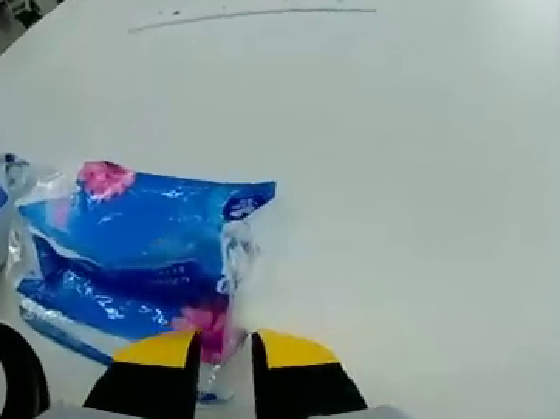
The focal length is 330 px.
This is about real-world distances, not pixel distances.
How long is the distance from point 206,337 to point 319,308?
4.9 cm

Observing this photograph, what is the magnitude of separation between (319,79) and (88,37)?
358 mm

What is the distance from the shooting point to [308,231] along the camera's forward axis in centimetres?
15.8

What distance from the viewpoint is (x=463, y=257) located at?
0.456ft

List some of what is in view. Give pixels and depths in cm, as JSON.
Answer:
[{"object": "table", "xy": [449, 99], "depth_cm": 19.7}, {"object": "blue tissue pack", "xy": [144, 251], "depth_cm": 12.9}]

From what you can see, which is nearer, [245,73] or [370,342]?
[370,342]

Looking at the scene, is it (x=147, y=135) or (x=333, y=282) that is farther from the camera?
(x=147, y=135)

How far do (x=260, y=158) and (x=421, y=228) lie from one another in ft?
0.318

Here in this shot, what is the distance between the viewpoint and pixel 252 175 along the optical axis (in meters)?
0.181

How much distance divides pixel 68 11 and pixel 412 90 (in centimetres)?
71.6

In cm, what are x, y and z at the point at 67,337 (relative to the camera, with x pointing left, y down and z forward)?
(10.2, 6.8, 13.0)

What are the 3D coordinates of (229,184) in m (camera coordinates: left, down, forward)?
(0.027, -0.013, 0.173)

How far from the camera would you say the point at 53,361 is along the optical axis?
127 millimetres

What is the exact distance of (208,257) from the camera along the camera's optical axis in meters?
0.117

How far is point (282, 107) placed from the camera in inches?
8.25

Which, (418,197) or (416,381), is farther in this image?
(418,197)

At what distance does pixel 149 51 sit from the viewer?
0.289 meters

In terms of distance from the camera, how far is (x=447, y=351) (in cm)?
11.7
